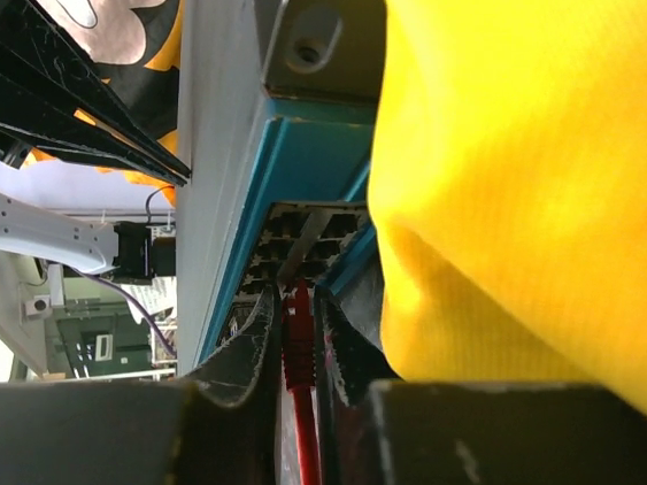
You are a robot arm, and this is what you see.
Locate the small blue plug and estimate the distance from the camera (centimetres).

I can't find the small blue plug in this picture.

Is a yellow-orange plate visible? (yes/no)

No

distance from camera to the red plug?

13.2 cm or so.

